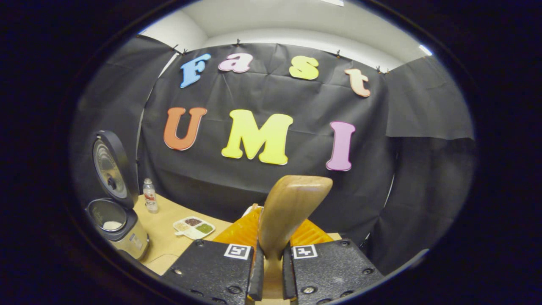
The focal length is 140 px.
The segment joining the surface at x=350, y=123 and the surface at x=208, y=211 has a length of 104cm.
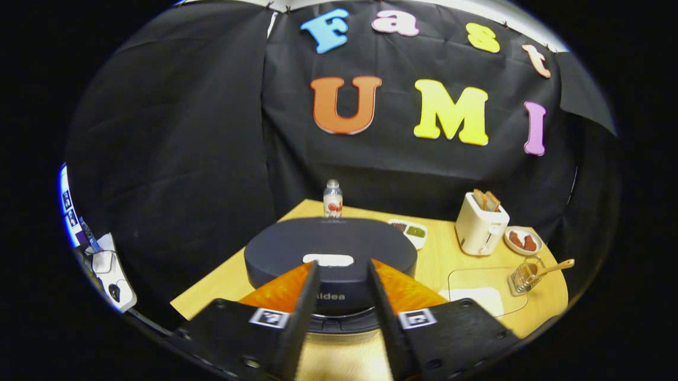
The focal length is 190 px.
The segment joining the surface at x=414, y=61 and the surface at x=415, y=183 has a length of 65cm.
